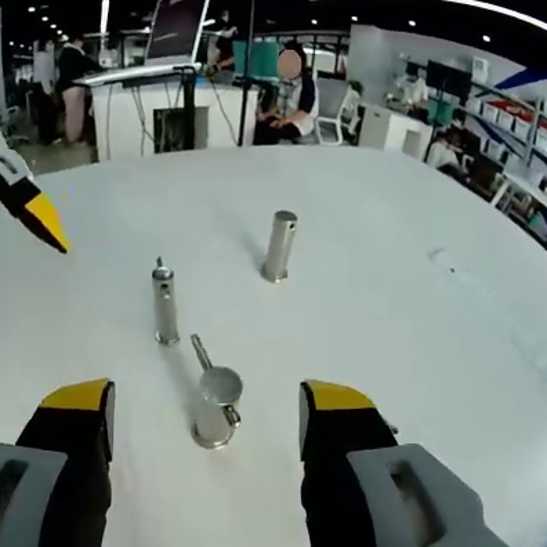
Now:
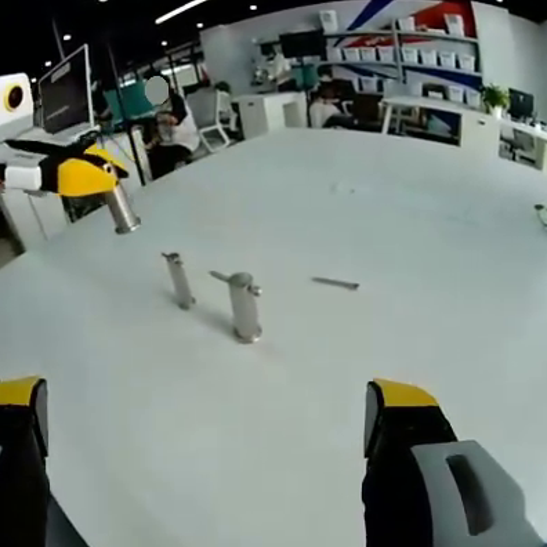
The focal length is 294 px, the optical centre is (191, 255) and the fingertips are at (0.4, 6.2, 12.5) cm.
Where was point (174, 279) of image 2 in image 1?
[157, 308]
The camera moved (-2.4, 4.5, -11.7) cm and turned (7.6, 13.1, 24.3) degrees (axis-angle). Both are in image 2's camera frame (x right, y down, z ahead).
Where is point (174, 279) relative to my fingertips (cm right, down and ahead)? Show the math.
In image 1: (157, 308)
Lens distortion: small
With the camera's turn undone = (157, 308) rotated by (-7.6, -13.1, -24.3) degrees = (121, 377)
Shift in y = 377 - 279 = 98 px
Pixels from centre = 377 - 255 = 122 px
Depth = (focal length · move down - pixels from centre · move ahead) / shift = (294 · 4.5 - 122 · (-11.7)) / 98 = (1323 - (-1427.4)) / 98 = 2750.4 / 98 = 28.1 cm
Right of the camera = (x - centre x) · depth / focal length = (174 - 191) · 28.1 / 294 = -1.6 cm
Down from the camera = (y - centre y) · depth / focal length = (279 - 255) · 28.1 / 294 = 2.3 cm
Offset = (right, down, depth) - fingertips = (-1.6, 2.3, 28.1) - (0.4, 6.2, 12.5) = (-2.0, -3.9, 15.6) cm
If I closed now, would that point be between the fingertips? no
